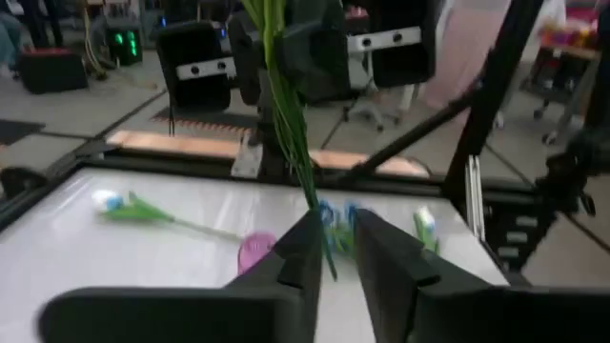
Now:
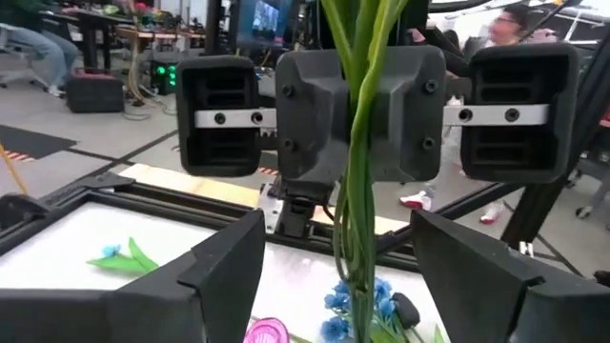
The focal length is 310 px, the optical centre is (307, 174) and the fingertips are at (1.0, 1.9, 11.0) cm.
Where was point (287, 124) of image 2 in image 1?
[244, 67]
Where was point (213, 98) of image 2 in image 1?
[186, 56]
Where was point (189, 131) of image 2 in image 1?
[174, 83]
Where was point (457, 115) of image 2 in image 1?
[361, 43]
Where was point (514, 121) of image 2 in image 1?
[399, 43]
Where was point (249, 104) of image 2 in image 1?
[214, 56]
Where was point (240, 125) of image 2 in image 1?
[211, 73]
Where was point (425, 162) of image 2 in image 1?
[341, 83]
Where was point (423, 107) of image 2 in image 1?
[330, 42]
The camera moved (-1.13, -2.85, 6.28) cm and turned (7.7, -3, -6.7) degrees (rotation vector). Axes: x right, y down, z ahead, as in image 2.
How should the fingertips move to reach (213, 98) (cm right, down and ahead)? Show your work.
Match in image 1: (186, 56)
Lens distortion: small
With the camera's turn undone = (186, 56) rotated by (-7.7, 3, 6.7) degrees = (220, 92)
Disparity in x = 220 - 213 = 7 px, too small to triangulate
Estimated depth ≈ 16.8 cm
Right of the camera = (x - centre x) × depth / focal length = (213 - 307) × 16.8 / 310 = -5.1 cm
Down from the camera = (y - centre y) × depth / focal length = (98 - 174) × 16.8 / 310 = -4.1 cm
From the fingertips = (right, down, depth) - fingertips = (-5.1, -4.1, 16.8) - (1.0, 1.9, 11.0) = (-6.1, -6.0, 5.8) cm
Would closing now pinch that exact spot? no
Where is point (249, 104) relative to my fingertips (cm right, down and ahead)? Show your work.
Match in image 1: (214, 56)
Lens distortion: small, but there's too little parallax to triangulate reliably
Estimated depth ≈ 16.7 cm
Right of the camera = (x - centre x) × depth / focal length = (249 - 307) × 16.7 / 310 = -3.1 cm
Down from the camera = (y - centre y) × depth / focal length = (104 - 174) × 16.7 / 310 = -3.8 cm
From the fingertips = (right, down, depth) - fingertips = (-3.1, -3.8, 16.7) - (1.0, 1.9, 11.0) = (-4.1, -5.7, 5.7) cm
Would closing now pinch that exact spot? no
